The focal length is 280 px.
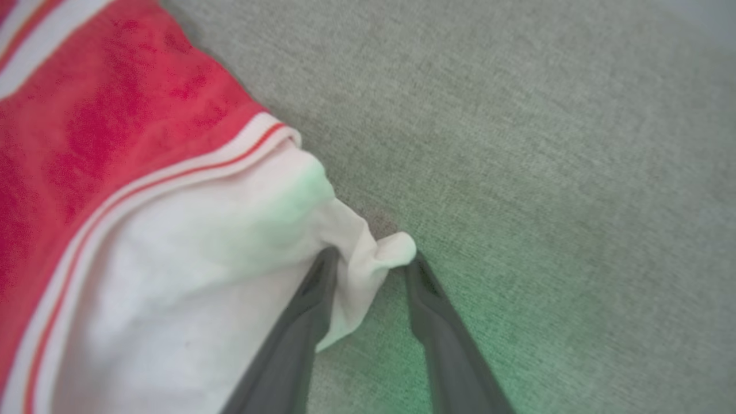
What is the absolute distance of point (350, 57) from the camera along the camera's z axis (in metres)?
0.109

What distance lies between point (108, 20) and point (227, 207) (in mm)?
81

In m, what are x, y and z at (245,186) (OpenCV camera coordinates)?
(-0.039, -0.006, 0.091)

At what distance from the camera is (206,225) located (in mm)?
89

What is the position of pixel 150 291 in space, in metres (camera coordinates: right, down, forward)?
(-0.067, 0.027, 0.088)

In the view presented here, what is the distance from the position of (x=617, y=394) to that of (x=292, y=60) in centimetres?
18.7

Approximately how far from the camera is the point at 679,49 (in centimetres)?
12.1

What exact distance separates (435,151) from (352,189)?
0.035m

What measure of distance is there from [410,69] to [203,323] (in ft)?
0.380

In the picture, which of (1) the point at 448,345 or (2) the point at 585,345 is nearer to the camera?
(1) the point at 448,345

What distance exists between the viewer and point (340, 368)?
105 mm

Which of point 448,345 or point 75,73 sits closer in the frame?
point 448,345

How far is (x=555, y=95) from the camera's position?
115mm

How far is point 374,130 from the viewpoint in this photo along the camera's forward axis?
10.9 cm

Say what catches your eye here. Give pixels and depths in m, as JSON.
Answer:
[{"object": "garment", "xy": [115, 144], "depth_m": 0.094}]

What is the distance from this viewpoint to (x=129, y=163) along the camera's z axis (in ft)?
0.306

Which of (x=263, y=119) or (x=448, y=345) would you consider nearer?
(x=448, y=345)

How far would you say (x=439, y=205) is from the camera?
0.109 m
